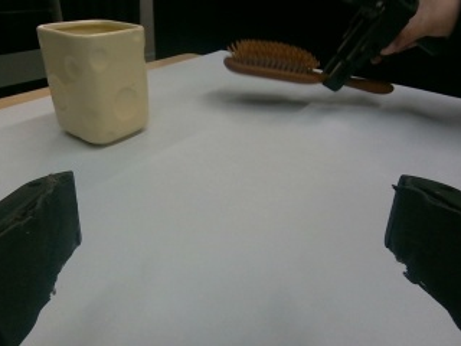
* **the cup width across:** 97 mm
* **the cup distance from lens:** 272 mm
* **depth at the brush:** 425 mm
